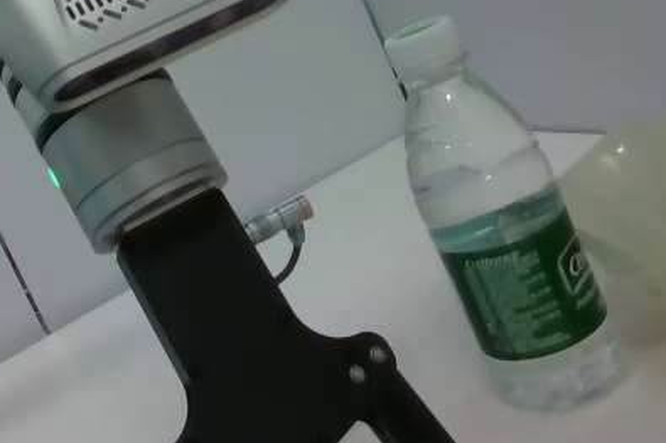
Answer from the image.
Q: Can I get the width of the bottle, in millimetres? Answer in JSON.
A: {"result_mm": 58}
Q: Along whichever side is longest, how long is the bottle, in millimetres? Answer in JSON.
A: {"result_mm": 181}
